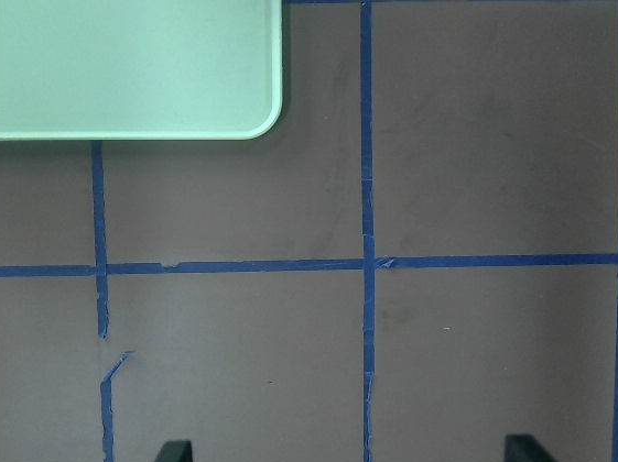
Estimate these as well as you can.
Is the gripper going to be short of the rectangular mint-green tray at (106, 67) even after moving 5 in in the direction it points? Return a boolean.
true
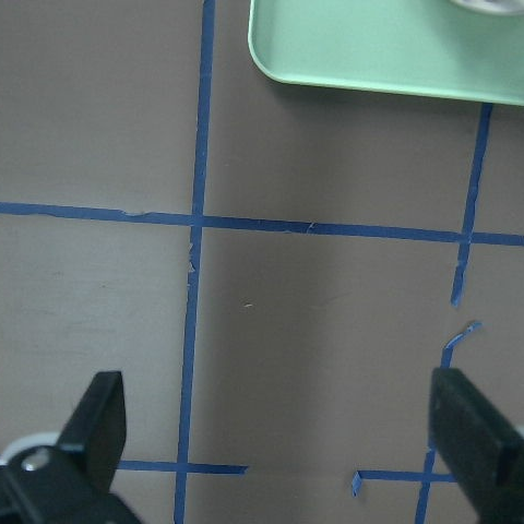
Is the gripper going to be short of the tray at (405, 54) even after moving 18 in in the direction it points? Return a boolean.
false
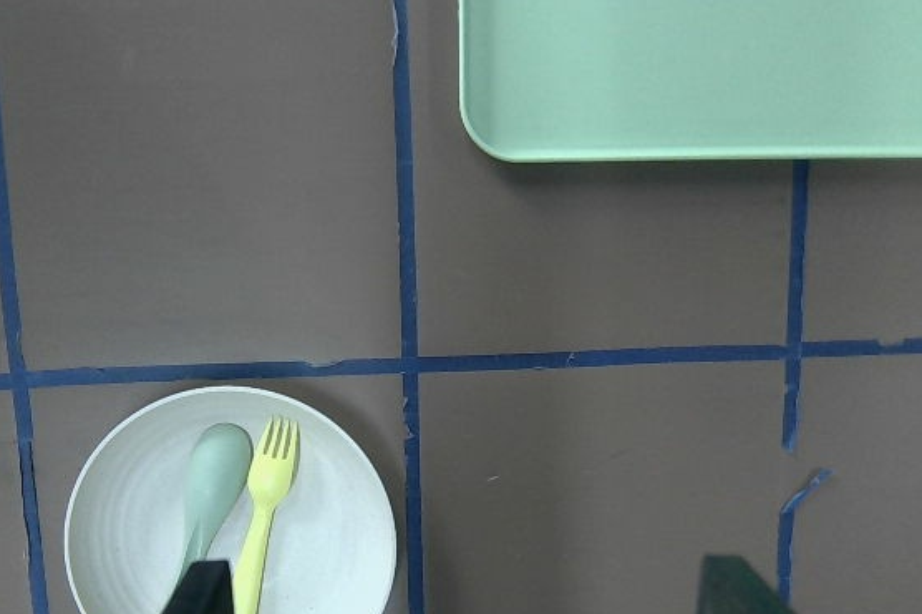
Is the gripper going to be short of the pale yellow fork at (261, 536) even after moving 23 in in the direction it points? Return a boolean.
false
